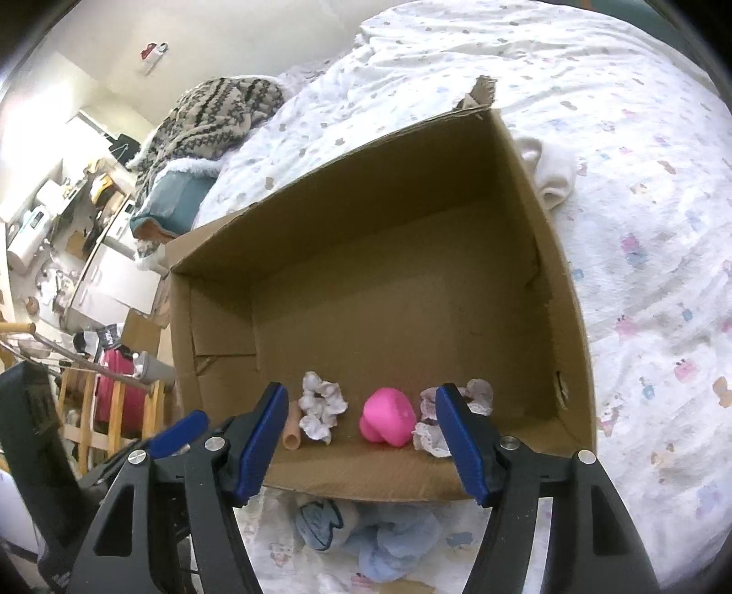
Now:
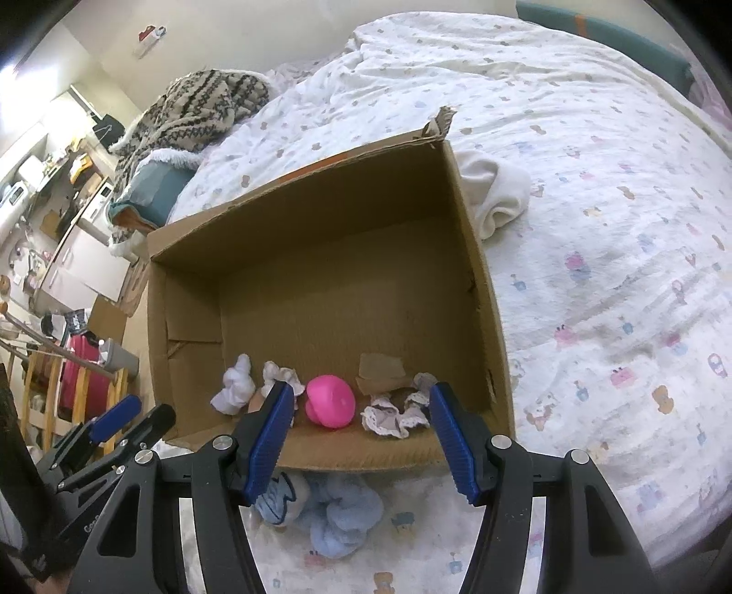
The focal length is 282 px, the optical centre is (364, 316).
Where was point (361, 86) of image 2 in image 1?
[378, 78]
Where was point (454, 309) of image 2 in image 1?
[512, 304]
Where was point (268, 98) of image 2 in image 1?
[283, 99]
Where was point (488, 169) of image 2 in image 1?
[531, 147]
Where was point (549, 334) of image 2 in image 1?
[611, 326]
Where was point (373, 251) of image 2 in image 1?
[416, 244]
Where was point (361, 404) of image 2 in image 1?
[413, 416]
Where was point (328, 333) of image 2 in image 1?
[373, 339]
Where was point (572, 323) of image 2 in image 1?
[632, 312]
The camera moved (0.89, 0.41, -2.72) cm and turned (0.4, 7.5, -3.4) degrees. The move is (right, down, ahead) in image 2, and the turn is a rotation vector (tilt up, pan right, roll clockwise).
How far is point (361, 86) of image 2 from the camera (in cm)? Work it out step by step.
Match in image 1: (378, 78)
Lens distortion: too large to triangulate
Depth by eye ≈ 58.8 cm
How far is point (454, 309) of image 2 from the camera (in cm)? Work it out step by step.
Match in image 1: (512, 304)
Lens distortion: too large to triangulate
Depth by eye ≈ 22.8 cm
